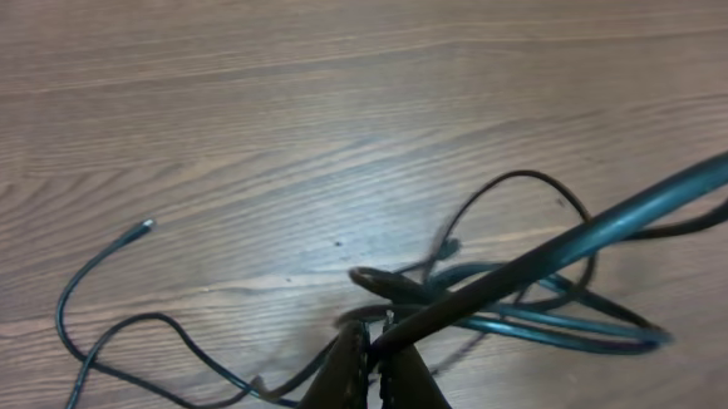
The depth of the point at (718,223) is 41.9 cm.
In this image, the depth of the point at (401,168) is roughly 41.1 cm.
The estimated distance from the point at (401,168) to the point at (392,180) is 1.5 cm.
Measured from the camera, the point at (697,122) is 45.2 cm away.
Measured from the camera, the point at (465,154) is 42.0 cm away.
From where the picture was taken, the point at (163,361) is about 35.5 cm away.
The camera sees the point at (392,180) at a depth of 40.8 cm.
